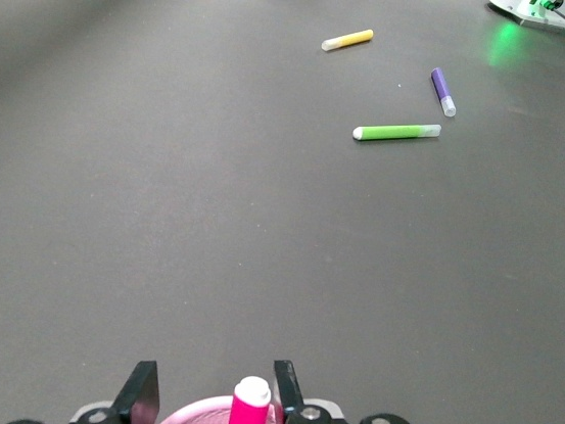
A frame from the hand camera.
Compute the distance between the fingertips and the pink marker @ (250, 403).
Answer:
2.2cm
